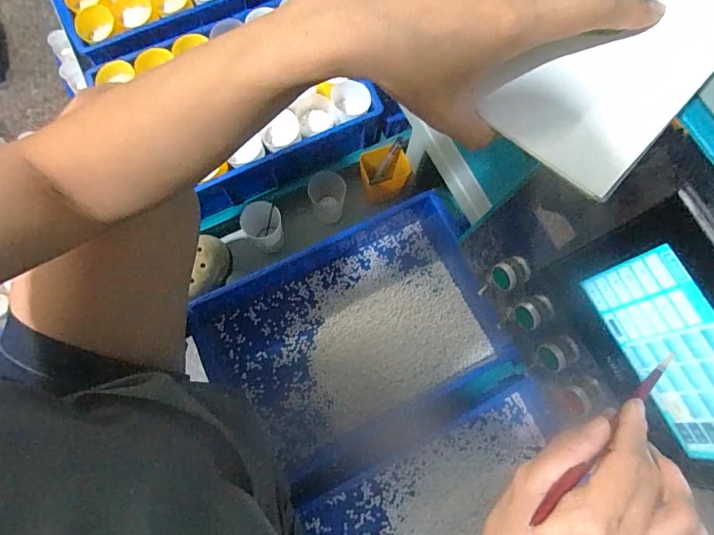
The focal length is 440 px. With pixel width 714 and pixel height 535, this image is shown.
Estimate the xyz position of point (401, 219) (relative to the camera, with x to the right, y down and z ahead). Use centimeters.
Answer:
(7.6, -8.2, 74.4)

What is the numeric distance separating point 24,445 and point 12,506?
1.28 inches

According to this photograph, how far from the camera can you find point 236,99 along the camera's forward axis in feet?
0.781

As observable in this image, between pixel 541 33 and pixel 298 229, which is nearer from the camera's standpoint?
pixel 541 33

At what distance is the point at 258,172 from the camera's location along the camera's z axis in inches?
27.21

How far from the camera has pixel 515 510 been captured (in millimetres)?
271

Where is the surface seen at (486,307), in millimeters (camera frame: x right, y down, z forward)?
(206, 65, 701)

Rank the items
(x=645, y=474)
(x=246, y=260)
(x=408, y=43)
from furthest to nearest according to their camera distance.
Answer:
(x=246, y=260) → (x=645, y=474) → (x=408, y=43)

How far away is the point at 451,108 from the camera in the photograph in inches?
9.36

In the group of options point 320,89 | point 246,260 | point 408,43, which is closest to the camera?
point 408,43

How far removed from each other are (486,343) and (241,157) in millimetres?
474

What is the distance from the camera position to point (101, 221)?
11.38 inches

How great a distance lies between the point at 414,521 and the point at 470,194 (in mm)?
468

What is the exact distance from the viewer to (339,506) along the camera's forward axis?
24.92 inches

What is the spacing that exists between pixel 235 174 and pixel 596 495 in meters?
0.598

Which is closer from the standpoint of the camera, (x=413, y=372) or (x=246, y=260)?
(x=413, y=372)

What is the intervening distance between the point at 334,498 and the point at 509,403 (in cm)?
29.2

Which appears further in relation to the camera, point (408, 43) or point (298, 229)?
point (298, 229)

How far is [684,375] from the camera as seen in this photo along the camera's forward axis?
0.311m

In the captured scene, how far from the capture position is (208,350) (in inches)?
26.59

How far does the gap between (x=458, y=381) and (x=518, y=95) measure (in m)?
0.511

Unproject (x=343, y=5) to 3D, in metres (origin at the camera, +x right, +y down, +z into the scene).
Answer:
(-0.006, -0.123, 0.206)

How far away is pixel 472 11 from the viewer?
0.207m
